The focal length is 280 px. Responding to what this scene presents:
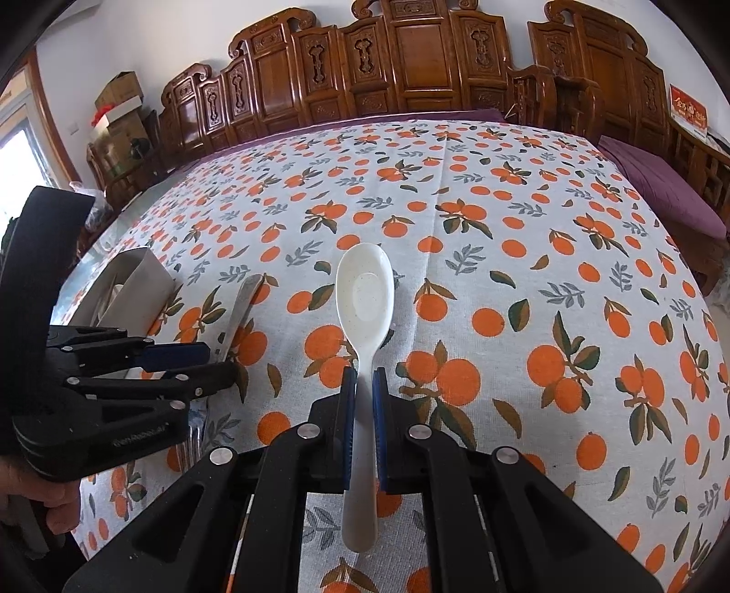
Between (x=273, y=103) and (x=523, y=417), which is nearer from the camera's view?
(x=523, y=417)

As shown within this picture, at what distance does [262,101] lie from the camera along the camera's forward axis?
1.074 m

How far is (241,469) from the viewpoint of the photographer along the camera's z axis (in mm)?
66

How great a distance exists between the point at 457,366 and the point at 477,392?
2.0cm

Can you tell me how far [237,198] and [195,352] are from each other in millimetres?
296

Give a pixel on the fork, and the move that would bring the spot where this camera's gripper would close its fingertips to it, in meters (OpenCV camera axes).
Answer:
(241, 300), offset (-0.104, -0.042, 0.092)

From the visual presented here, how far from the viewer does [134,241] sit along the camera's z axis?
1.375ft

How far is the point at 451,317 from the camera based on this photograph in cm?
17.1

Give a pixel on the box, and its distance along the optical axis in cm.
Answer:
[146, 273], 21.8 cm

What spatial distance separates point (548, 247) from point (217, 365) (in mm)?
261

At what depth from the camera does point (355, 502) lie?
9.4 cm

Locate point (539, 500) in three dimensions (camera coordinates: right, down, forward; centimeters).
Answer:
(4.4, 4.9, 4.8)

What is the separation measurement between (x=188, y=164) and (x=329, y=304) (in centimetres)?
183.8

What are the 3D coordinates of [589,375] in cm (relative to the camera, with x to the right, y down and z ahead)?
(13.4, 4.0, 12.3)

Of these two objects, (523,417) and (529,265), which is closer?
(523,417)

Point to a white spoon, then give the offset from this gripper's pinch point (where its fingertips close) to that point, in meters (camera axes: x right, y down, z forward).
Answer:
(365, 292), offset (0.000, -0.045, 0.024)

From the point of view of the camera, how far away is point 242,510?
0.190ft

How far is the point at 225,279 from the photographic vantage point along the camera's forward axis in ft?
0.810

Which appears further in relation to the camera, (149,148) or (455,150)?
(149,148)

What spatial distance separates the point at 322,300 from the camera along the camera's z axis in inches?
7.91
